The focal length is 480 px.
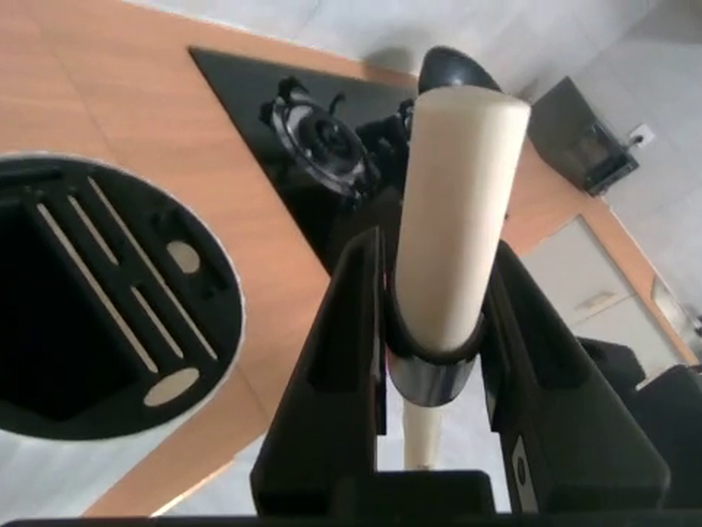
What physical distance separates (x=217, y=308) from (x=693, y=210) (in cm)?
212.8

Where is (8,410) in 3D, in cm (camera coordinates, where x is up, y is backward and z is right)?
(-4.9, -16.6, -11.4)

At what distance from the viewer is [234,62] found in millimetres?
764

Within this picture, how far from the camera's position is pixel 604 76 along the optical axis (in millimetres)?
1905

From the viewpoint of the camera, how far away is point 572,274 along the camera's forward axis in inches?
68.62

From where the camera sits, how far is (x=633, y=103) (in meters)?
1.860

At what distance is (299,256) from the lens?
620mm

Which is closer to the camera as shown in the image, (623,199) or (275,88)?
(275,88)

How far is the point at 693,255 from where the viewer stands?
181.3 centimetres

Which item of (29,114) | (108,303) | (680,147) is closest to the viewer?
(108,303)

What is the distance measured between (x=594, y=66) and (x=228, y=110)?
1.820 m

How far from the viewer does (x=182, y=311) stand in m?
0.225

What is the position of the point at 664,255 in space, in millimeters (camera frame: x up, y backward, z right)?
(34, -1877, 1307)

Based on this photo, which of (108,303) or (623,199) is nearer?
(108,303)

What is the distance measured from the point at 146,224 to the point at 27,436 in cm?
10.4

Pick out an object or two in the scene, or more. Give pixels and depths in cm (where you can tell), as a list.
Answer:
- handle [454, 220]
- holder [225, 352]: 22.6 cm
- black gas hob [321, 132]: 79.7 cm

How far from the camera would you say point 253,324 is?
510 mm

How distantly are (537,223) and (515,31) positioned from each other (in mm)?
580
